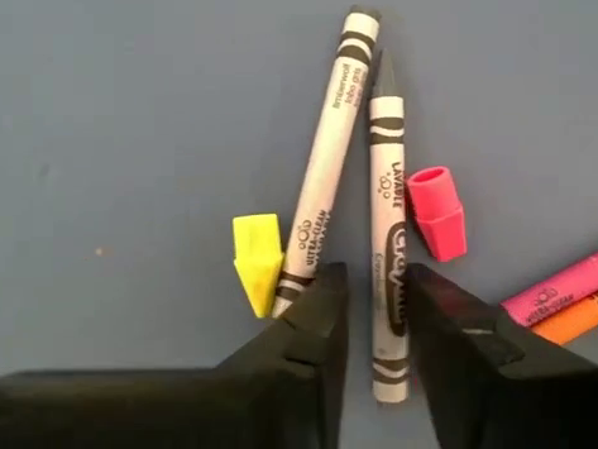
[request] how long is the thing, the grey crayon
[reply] 85 mm
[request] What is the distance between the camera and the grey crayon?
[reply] 100 mm
